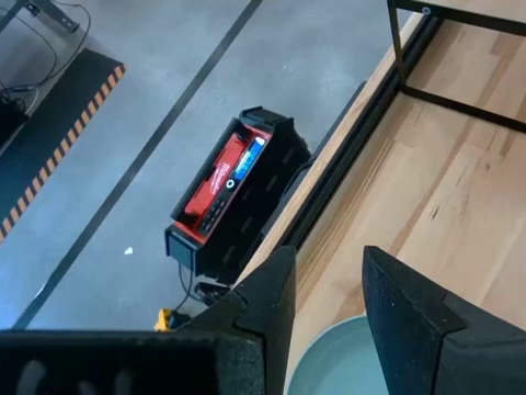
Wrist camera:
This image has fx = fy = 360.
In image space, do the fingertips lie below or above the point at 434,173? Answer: In the picture, the fingertips are below the point at 434,173.
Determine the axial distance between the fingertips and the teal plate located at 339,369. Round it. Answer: Roughly 0.17 m ahead of the tips.
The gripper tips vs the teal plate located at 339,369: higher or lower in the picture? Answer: In the picture, the gripper tips appear higher than the teal plate located at 339,369.
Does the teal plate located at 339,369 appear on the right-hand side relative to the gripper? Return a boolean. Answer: true
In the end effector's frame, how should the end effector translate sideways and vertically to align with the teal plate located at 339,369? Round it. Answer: It's 0.03 m right and 0.22 m down in the gripper's frame.
